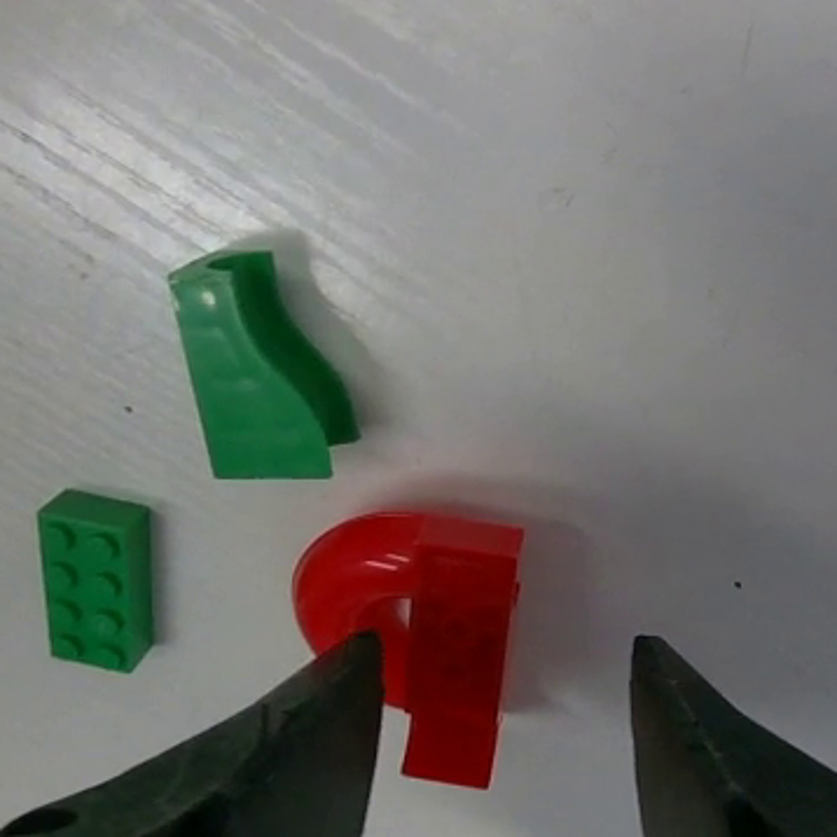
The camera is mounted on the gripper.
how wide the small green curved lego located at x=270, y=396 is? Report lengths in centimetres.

Probably around 1.9cm.

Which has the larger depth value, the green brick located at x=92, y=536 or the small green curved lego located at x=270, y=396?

The green brick is more distant.

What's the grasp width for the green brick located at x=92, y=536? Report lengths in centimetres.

I'd say 1.8cm.

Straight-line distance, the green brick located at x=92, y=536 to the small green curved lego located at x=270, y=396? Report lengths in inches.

Looks like 1.9in.

